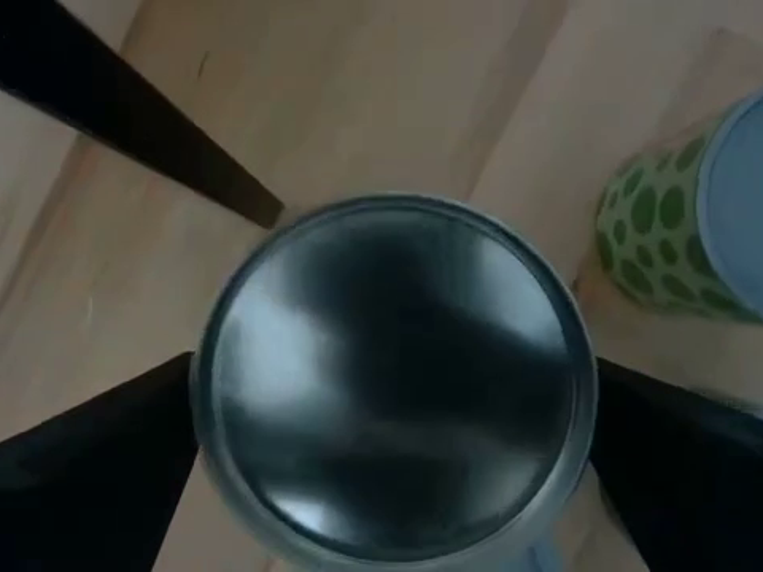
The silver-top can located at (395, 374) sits 24 millimeters from the gripper's fingertips.
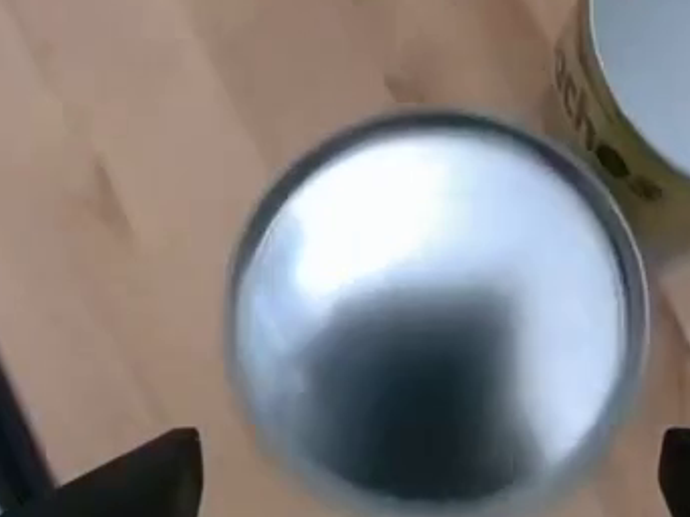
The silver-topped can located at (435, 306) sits 26 millimeters from the gripper's fingertips.
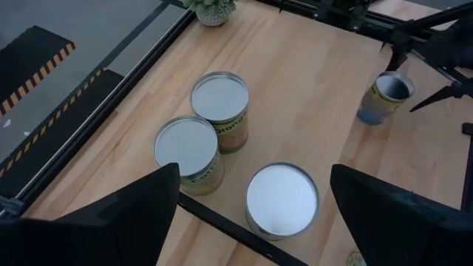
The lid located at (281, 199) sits 123 millimeters from the gripper's fingertips.
